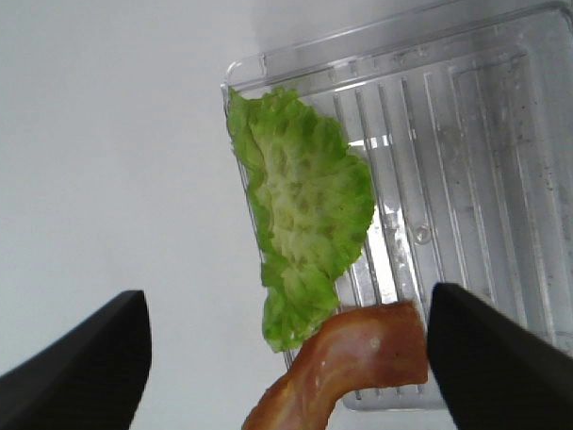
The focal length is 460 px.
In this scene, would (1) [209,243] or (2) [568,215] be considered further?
(1) [209,243]

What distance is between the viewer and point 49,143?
0.281m

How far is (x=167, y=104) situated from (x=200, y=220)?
67mm

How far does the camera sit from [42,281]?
0.304m

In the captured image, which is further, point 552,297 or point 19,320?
point 19,320

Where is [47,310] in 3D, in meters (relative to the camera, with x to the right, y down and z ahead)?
(-0.156, 0.062, 0.309)

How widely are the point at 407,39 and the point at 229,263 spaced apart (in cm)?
15.0

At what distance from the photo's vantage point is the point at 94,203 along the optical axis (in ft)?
0.923

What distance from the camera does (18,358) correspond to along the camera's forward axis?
1.064 ft

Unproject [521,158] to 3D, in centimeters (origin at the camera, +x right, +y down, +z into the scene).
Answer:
(10.7, -2.6, 21.4)

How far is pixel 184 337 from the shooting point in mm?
285

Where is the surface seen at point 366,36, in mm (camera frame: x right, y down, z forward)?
(38, -86, 221)

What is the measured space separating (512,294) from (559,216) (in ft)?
0.141

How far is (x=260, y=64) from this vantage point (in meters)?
0.237

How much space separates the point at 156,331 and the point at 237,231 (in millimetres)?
85

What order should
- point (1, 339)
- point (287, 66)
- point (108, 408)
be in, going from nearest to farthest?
point (108, 408), point (287, 66), point (1, 339)

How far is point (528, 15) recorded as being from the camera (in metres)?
0.202

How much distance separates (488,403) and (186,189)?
0.663ft

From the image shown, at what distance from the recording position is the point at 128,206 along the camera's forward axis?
27.6 cm

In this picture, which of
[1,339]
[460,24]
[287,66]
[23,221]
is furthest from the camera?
[1,339]

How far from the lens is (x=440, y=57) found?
21.4cm

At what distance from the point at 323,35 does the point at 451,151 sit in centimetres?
8.4

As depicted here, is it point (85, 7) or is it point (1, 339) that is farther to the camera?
point (1, 339)
